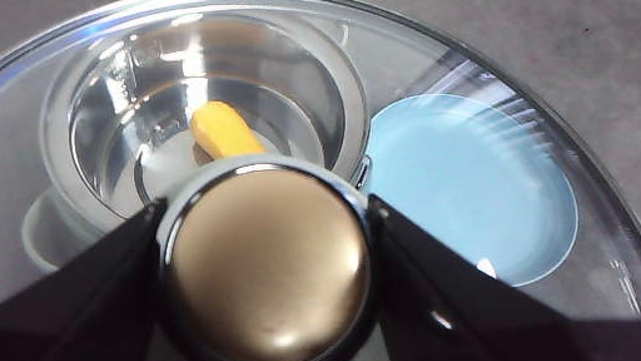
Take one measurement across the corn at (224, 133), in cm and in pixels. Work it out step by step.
Actual size ≈ 4.1 cm
Opposite edges: (204, 148), (244, 120)
Size in the image = √((244 − 204)² + (148 − 120)²) = 49 px
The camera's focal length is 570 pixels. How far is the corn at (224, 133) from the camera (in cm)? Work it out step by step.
Distance from the camera = focal length × actual size / size in the image = 570 × 4.1 / 49 = 47.7 cm
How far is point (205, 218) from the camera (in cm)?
10.6
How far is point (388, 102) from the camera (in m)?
0.580
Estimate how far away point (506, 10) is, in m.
0.678
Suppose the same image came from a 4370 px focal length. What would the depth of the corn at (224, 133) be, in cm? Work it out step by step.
Distance from the camera = focal length × actual size / size in the image = 4370 × 4.1 / 49 = 365.7 cm
